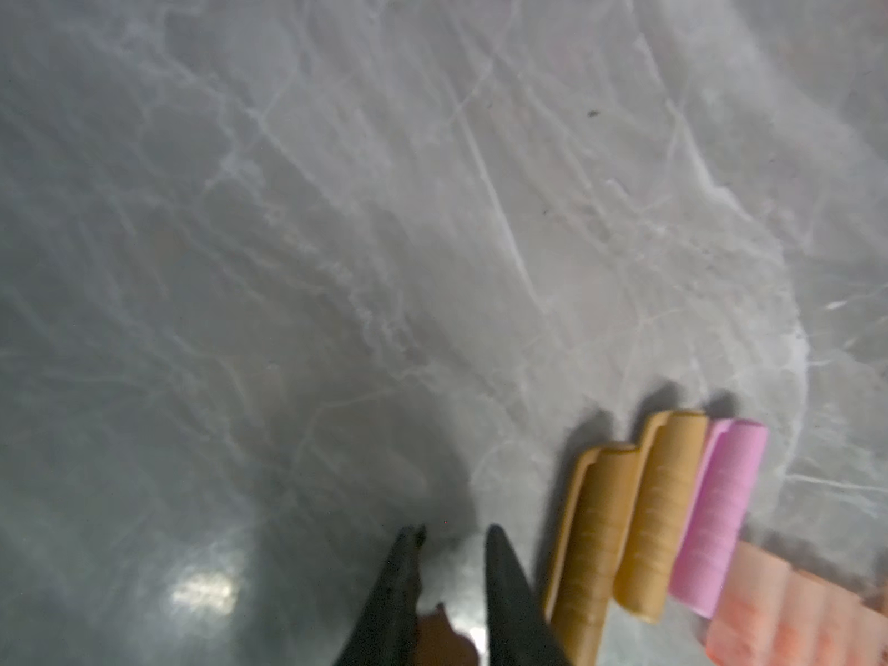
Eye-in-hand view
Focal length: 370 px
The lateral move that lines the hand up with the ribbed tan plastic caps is 2.2 inches to the right.
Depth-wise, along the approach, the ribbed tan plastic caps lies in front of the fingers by 0.4 inches.
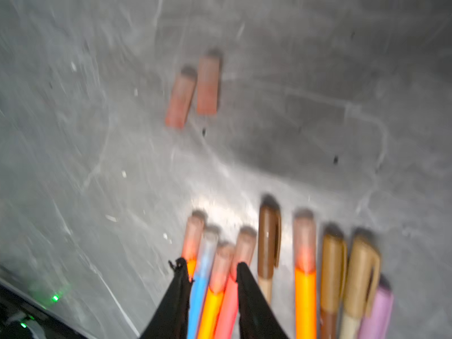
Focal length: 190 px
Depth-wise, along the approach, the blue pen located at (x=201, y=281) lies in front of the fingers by 2.0 inches.
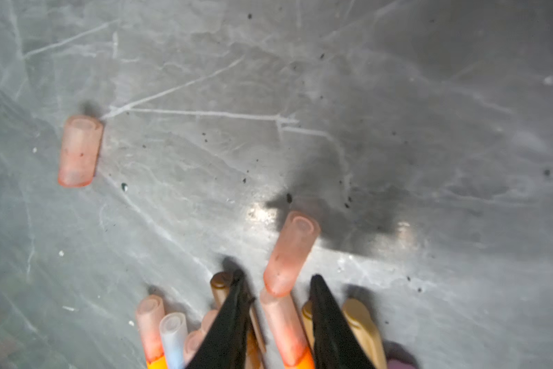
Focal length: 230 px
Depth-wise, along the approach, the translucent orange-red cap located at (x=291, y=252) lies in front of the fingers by 0.4 inches.
